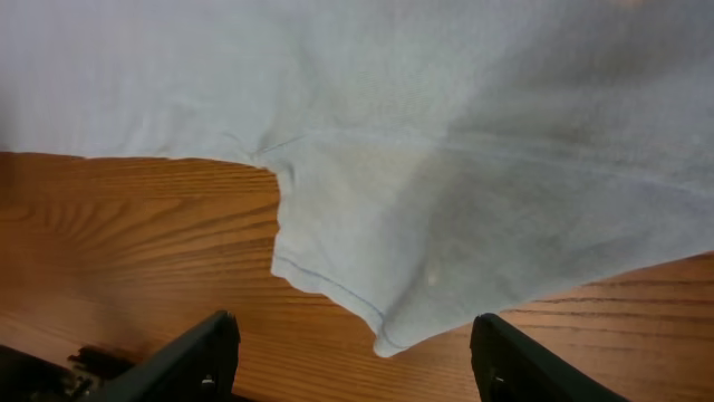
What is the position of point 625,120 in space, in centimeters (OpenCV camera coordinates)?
(10.5, -3.1, 13.8)

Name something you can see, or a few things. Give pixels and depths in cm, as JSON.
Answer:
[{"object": "sleeve", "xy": [447, 191], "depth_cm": 17.9}]

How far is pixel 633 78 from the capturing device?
13.3cm

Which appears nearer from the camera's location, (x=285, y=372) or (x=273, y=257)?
(x=273, y=257)

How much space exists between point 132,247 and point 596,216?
353mm

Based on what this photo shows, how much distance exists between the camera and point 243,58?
20.1 cm

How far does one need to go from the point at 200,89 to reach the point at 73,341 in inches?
18.12

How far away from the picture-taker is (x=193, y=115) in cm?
23.2

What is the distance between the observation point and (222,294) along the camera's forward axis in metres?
0.293

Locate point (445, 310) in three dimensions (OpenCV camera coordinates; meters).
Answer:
(0.050, 0.060, 0.195)

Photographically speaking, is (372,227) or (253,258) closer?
(372,227)

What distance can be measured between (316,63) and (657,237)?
0.171 m

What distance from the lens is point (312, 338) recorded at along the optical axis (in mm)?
265

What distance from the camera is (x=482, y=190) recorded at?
17.1 cm

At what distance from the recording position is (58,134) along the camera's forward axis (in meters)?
0.308

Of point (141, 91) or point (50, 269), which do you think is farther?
point (50, 269)

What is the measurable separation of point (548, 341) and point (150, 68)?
28.6 centimetres

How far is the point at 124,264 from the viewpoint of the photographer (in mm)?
344
